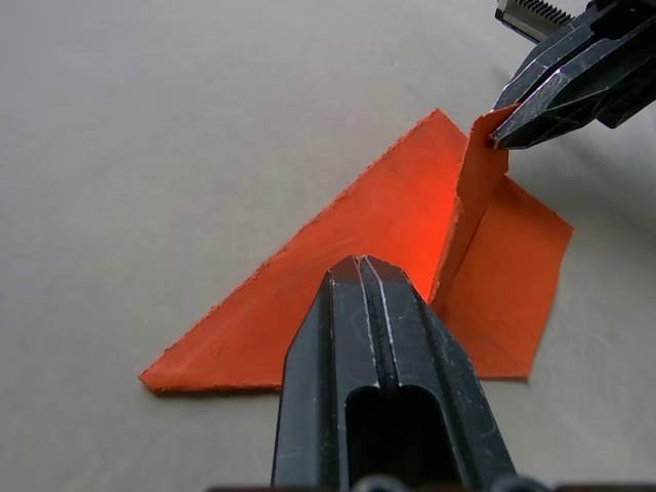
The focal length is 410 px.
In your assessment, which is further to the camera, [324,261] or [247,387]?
[324,261]

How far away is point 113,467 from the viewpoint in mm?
70

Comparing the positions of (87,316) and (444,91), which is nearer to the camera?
(87,316)

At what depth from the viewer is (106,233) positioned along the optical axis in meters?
0.10

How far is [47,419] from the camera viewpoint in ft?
0.23

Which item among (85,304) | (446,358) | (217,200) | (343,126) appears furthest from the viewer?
(343,126)

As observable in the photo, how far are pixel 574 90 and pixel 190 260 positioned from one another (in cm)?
13.2

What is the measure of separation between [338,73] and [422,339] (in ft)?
0.43

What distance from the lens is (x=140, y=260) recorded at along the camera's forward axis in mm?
94

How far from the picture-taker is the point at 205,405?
8.1cm

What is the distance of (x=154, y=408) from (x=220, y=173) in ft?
0.21

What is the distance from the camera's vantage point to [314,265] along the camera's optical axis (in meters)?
0.11

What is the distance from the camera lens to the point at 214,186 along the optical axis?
11.3cm

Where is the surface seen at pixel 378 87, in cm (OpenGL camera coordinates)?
(2.1, 6.5, -16.8)

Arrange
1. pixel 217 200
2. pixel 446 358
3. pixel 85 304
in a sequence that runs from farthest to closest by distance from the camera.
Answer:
pixel 217 200, pixel 85 304, pixel 446 358

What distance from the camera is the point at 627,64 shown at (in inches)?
5.25

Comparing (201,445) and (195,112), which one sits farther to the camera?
(195,112)

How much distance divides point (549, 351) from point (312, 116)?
109 millimetres

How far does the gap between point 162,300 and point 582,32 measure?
0.16 meters

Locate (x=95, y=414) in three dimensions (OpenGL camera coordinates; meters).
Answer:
(-0.043, -0.032, -0.074)

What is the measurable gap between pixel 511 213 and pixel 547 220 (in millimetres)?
18

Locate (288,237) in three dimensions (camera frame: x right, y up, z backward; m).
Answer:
(-0.011, 0.002, -0.112)

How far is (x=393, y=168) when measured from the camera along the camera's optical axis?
14.3 cm
